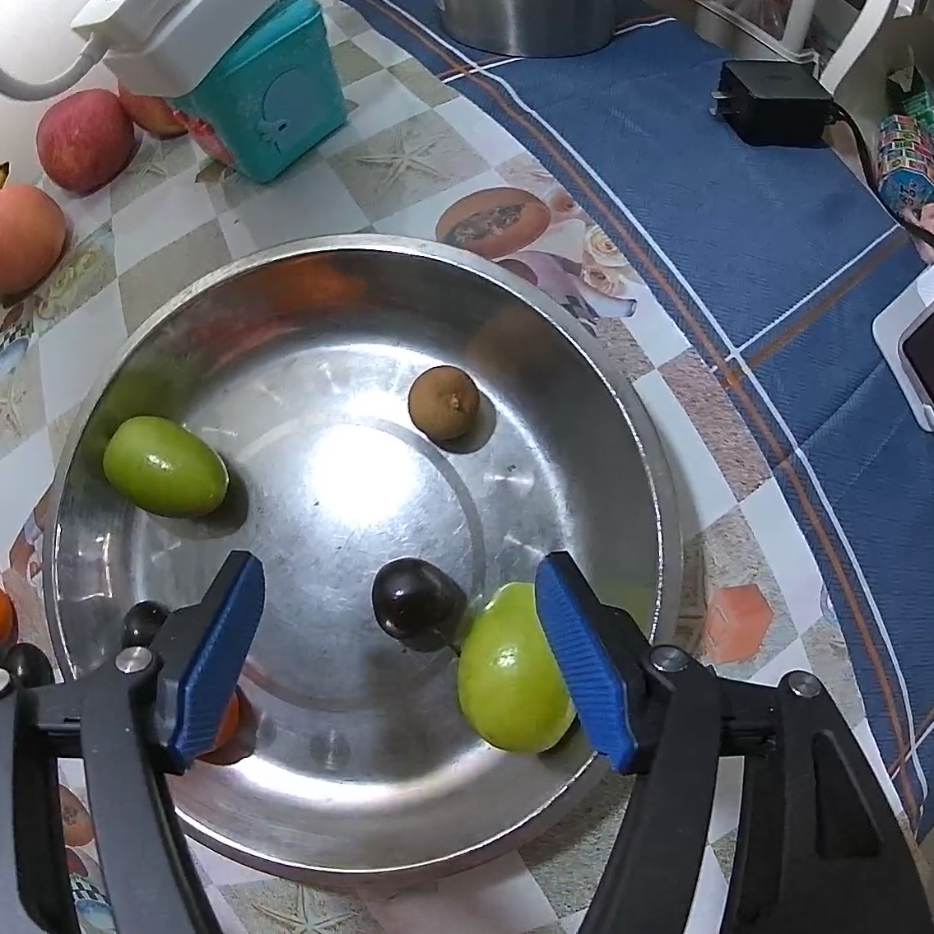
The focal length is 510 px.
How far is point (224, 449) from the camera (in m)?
0.203
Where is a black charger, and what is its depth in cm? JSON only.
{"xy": [769, 103], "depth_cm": 17.3}
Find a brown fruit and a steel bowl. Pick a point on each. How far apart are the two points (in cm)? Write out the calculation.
Brown fruit: pixel (443, 401), depth ≈ 16.8 cm
Steel bowl: pixel (579, 468), depth ≈ 16.5 cm
Offset across the image ≈ 5.2 cm
Depth offset = 16.8 - 16.5 = 0.3 cm
Distance = sqrt(offset across the image^2 + depth offset^2) = sqrt(5.2^2 + 0.3^2) = 5.2 cm
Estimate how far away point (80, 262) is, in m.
0.259
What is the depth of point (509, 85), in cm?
23.8
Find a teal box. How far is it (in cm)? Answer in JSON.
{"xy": [267, 86], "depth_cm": 19.2}
